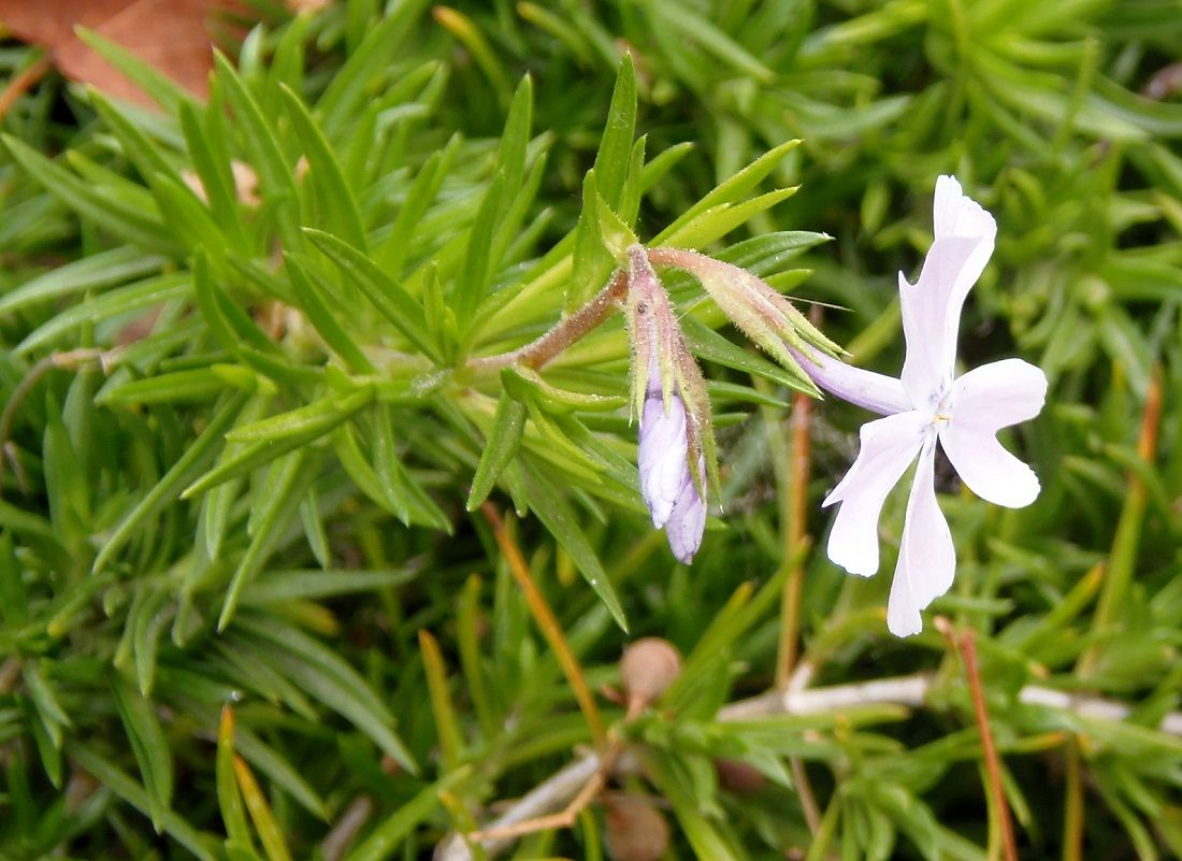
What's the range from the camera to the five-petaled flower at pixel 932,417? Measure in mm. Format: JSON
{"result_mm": 70}
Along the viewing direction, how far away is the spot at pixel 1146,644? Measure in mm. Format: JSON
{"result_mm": 104}
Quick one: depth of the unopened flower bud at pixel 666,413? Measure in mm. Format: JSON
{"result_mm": 68}
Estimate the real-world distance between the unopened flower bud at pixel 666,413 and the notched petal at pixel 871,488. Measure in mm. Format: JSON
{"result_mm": 9}
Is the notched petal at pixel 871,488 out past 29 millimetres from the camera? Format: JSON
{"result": true}
